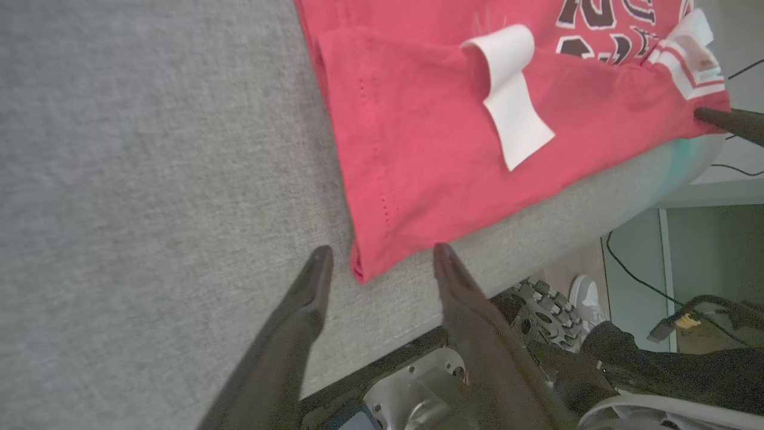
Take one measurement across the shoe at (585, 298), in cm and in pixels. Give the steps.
True size: about 12.8 cm
Edge pixels: (575, 278), (598, 323)
Size in pixels = sqrt((598 - 575)^2 + (323 - 278)^2) = 51 px
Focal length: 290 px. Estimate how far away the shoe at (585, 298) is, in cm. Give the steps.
Distance from the camera = focal length * true size / size in pixels = 290 * 12.8 / 51 = 72.8 cm
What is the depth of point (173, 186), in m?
0.09
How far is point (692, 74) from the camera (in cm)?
21.5
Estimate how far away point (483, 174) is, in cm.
12.9
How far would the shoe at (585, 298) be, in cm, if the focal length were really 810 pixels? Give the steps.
Distance from the camera = focal length * true size / size in pixels = 810 * 12.8 / 51 = 203.3 cm
